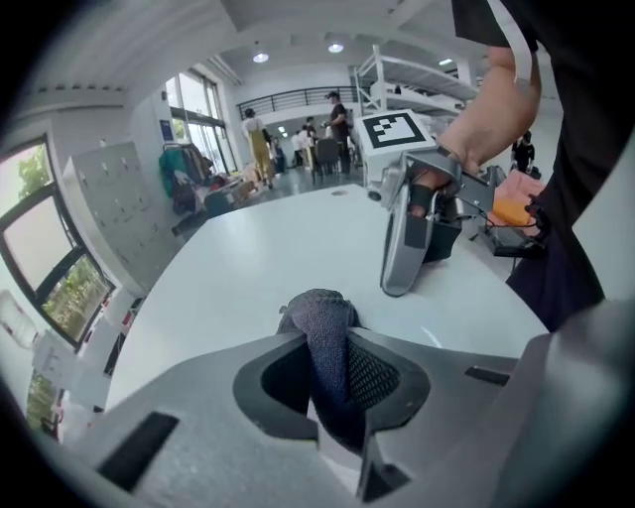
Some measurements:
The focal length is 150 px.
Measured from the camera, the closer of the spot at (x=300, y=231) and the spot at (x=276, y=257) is the spot at (x=276, y=257).
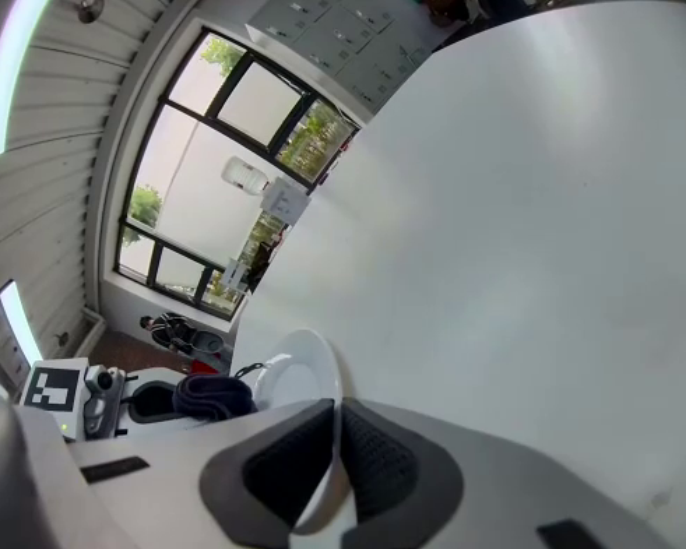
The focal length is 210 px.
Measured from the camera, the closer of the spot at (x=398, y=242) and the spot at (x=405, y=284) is the spot at (x=405, y=284).
